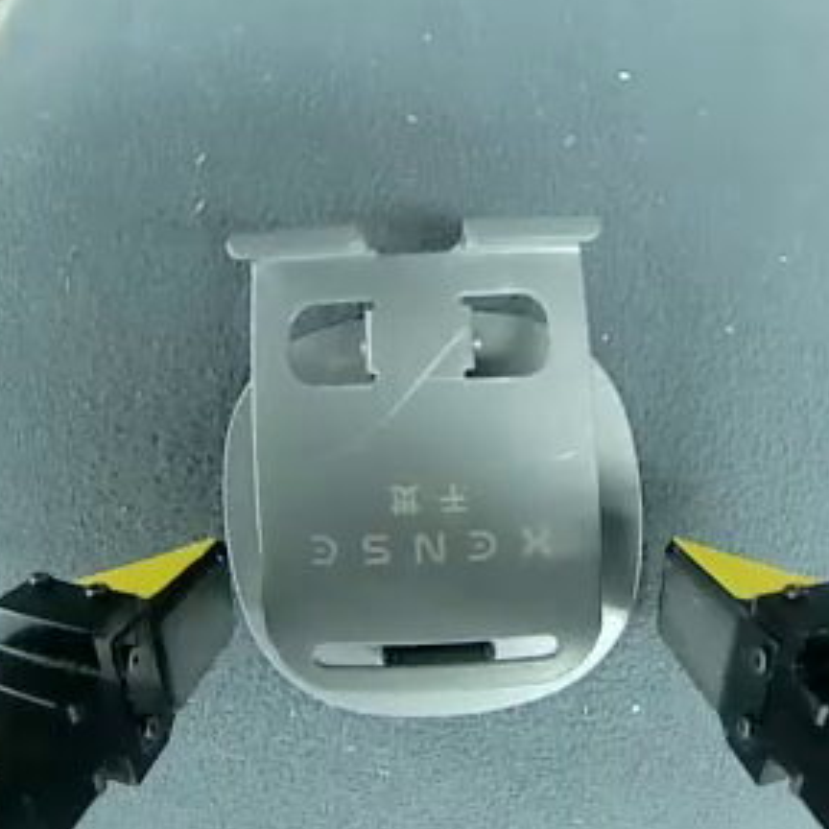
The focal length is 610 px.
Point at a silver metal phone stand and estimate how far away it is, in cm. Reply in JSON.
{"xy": [424, 499], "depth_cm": 10.0}
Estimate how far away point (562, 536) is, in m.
0.099
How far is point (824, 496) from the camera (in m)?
0.120
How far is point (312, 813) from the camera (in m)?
0.110
